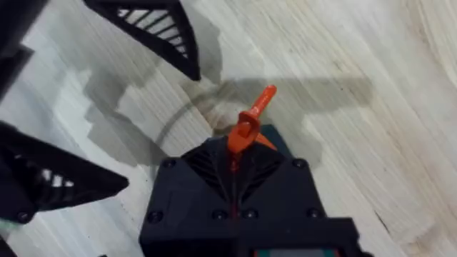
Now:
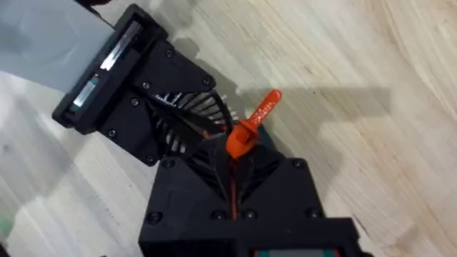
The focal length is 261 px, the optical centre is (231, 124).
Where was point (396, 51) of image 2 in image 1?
[427, 50]
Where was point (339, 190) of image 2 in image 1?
[362, 188]
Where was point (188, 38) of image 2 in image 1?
[212, 28]
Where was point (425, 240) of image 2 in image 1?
[444, 238]
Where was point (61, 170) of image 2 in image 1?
hidden
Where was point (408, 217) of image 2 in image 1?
[428, 216]
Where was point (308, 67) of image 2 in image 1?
[337, 63]
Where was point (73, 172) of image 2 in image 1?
hidden
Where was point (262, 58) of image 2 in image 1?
[290, 51]
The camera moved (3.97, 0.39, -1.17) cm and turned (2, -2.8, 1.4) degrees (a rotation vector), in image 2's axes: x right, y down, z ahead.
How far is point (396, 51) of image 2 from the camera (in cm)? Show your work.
In image 1: (427, 50)
Lens distortion: small
Without the rotation = (427, 50) rotated by (-2, 2.8, -1.4) degrees = (444, 52)
Shift in x = 444 - 396 = 48 px
Pixels from centre = 444 - 231 = 213 px
Depth = (focal length · move right - pixels from centre · move ahead) / shift = (261 · 3.97 - 213 · (-1.17)) / 48 = (1036.17 - (-249.21)) / 48 = 1285.38 / 48 = 26.8 cm
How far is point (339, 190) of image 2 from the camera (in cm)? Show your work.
In image 1: (362, 188)
Lens distortion: small
Without the rotation = (362, 188) rotated by (-2, 2.8, -1.4) degrees = (381, 196)
Shift in x = 381 - 339 = 42 px
Pixels from centre = 381 - 231 = 150 px
Depth = (focal length · move right - pixels from centre · move ahead) / shift = (261 · 3.97 - 150 · (-1.17)) / 42 = (1036.17 - (-175.5)) / 42 = 1211.67 / 42 = 28.8 cm
